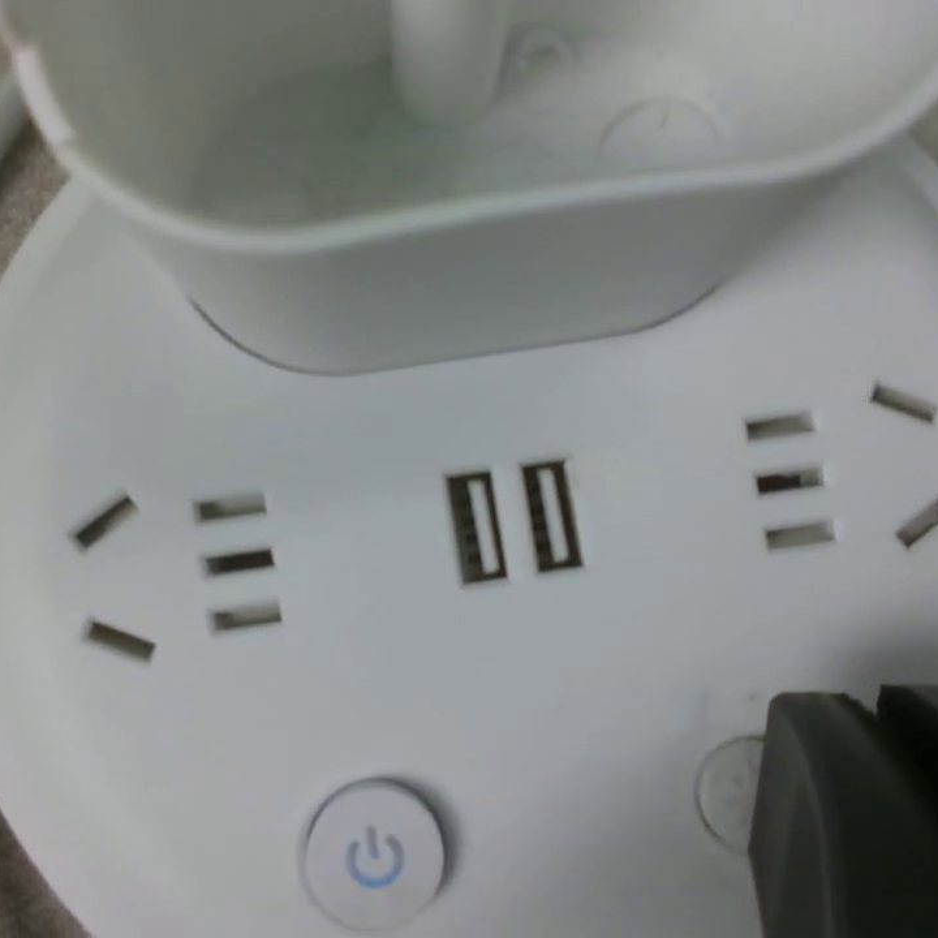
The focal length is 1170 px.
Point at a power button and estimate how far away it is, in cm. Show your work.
Pixel: (373, 855)
Edge pixels: (305, 855), (446, 855)
Size in pixels = 446 - 305 = 141 px
Real size ~ 1.5 cm
Depth = focal length * real size / size in pixels = 1170 * 1.5 / 141 = 12.4 cm
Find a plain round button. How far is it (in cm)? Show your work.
Pixel: (728, 788)
Edge pixels: (718, 840), (732, 738)
Size in pixels = sqrt((732 - 718)**2 + (840 - 738)**2) = 103 px
Real size ~ 1.1 cm
Depth = focal length * real size / size in pixels = 1170 * 1.1 / 103 = 12.5 cm
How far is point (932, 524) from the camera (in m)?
0.134
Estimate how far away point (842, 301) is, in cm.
13.6
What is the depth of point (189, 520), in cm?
13.3
